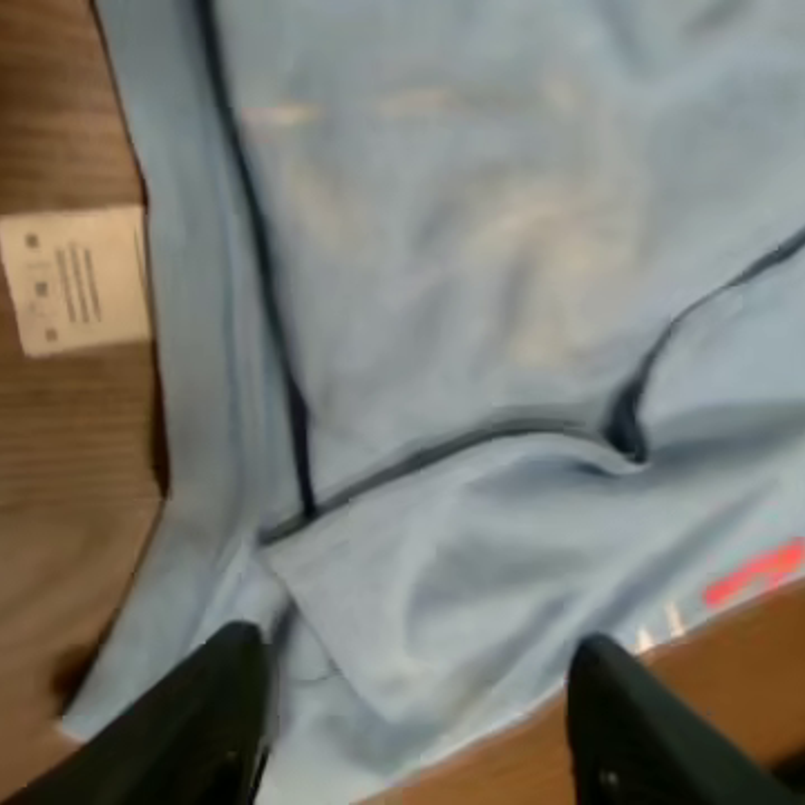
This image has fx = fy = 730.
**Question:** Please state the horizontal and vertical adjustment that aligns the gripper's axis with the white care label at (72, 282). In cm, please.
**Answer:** Left 6.3 cm, up 3.4 cm.

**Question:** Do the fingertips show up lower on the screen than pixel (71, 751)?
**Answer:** No.

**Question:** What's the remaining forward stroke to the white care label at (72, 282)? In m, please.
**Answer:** About 0.057 m.

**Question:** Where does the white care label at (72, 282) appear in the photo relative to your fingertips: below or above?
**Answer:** Above.

